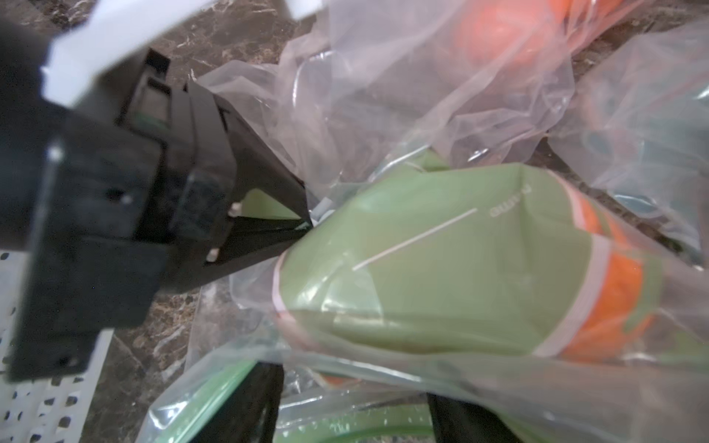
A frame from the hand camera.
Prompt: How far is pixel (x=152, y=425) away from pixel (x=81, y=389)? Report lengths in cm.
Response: 5.4 cm

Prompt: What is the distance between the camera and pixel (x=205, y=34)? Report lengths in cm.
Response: I'd estimate 26.4 cm.

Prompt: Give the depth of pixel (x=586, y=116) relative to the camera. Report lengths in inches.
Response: 5.1 in.

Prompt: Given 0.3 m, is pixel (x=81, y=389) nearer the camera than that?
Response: yes

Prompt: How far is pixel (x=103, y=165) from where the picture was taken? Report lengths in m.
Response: About 0.044 m from the camera.

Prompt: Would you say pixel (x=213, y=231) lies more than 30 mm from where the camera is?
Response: yes

